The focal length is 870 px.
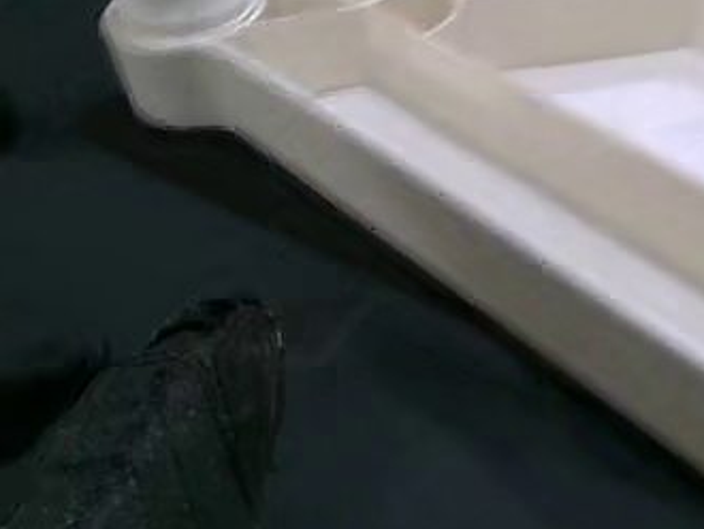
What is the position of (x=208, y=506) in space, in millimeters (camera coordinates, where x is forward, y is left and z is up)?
(83, 13, -22)

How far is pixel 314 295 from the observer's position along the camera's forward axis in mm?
229

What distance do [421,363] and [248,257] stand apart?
6.0 centimetres

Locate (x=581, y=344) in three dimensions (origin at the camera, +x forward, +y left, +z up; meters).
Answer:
(0.203, -0.054, -0.019)

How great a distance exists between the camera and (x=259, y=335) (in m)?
0.10

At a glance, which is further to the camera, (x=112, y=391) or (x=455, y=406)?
(x=455, y=406)

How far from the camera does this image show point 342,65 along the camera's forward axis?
10.93 inches

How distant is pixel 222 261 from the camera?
0.24 meters

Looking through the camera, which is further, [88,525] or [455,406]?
[455,406]

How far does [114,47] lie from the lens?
28.0 centimetres

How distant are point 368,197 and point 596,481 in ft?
0.33

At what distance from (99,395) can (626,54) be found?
24.6cm

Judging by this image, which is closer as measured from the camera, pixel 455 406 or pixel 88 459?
pixel 88 459

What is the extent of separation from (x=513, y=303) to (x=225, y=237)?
0.09 metres

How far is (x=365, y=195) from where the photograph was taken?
245mm

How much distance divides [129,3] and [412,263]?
0.13 meters

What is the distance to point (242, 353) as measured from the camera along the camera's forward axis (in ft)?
0.31

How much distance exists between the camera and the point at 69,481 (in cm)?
7.4

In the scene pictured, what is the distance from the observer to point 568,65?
0.931 feet

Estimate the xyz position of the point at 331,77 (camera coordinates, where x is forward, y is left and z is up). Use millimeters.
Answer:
(276, 6, 60)

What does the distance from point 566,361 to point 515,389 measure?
1.4 cm
